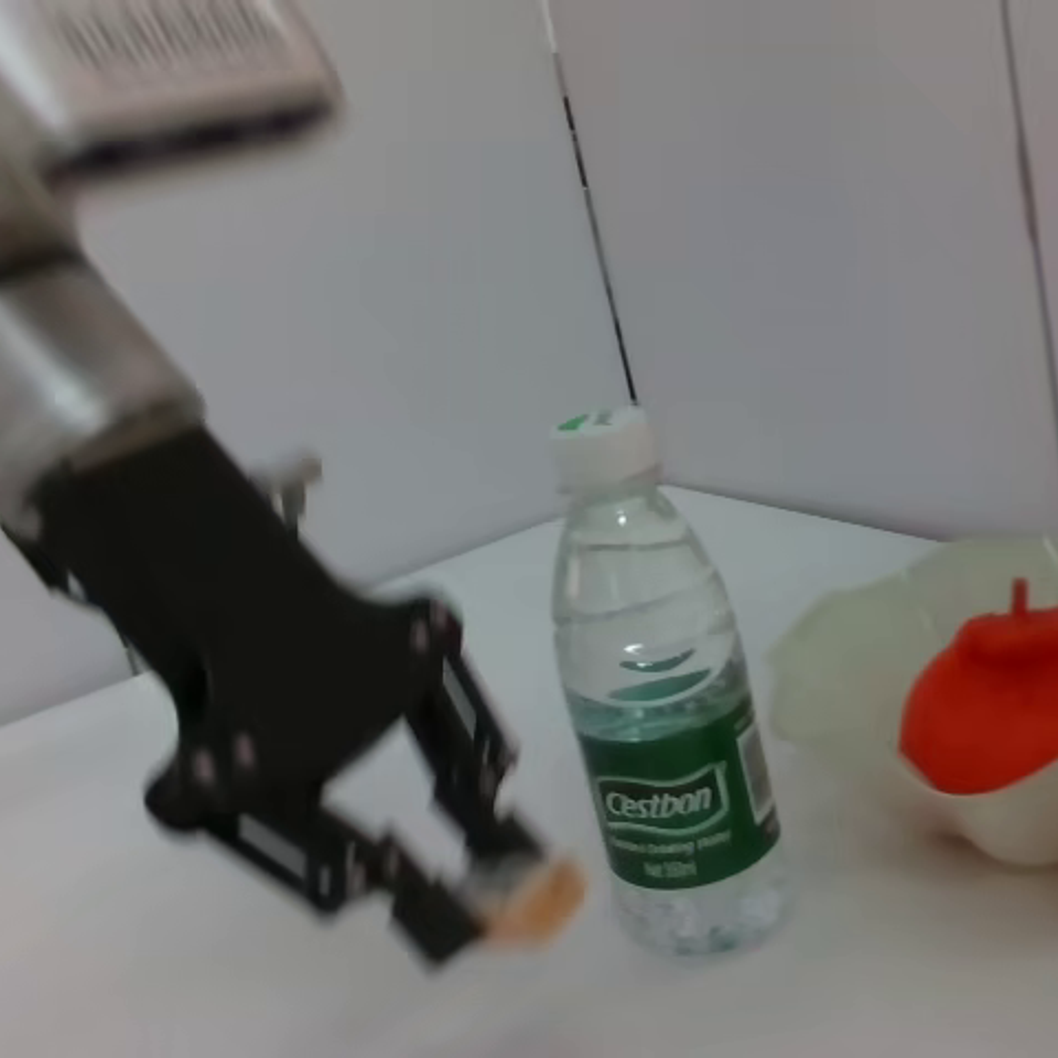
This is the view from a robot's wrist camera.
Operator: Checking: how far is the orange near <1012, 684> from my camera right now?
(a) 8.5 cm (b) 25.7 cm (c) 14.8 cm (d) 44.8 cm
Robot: (d) 44.8 cm
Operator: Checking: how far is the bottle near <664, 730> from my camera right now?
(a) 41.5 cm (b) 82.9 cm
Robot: (a) 41.5 cm
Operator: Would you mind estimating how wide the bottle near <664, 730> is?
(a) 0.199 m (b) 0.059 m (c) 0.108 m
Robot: (b) 0.059 m
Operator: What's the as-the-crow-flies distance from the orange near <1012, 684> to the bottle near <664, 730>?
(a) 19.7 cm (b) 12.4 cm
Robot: (b) 12.4 cm
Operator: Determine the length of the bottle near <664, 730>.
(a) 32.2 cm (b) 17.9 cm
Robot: (b) 17.9 cm
